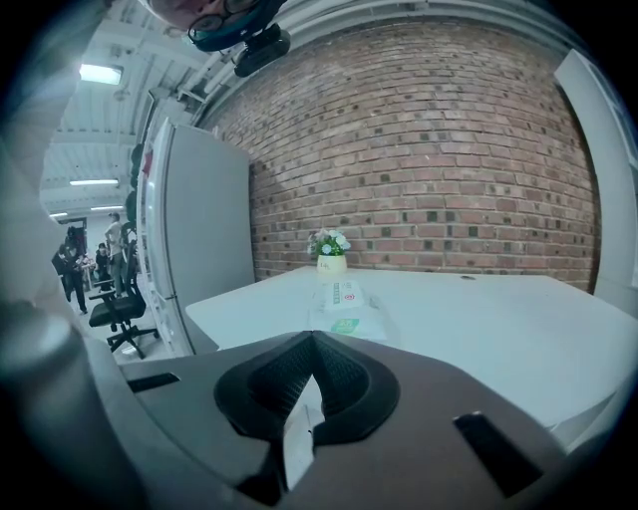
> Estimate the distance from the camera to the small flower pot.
Approximately 589mm.
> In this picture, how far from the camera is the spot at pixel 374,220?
The depth is 621mm.
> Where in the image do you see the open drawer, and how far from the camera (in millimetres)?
I'd need a view that shows the open drawer, and this one doesn't.
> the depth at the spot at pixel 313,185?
It's 721mm away.
